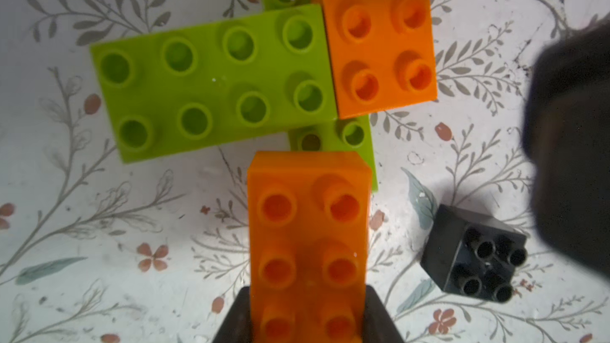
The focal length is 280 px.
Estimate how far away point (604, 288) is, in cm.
15.0
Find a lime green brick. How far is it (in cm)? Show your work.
Pixel: (219, 82)
Opposite edges: (106, 104), (329, 62)
Size in pixels = sqrt((329 - 106)**2 + (104 - 62)**2) = 227 px
Physical size ~ 5.7 cm
Distance = focal length * physical size / size in pixels = 280 * 5.7 / 227 = 7.0 cm
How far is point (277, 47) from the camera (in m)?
0.072
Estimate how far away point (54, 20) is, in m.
0.102
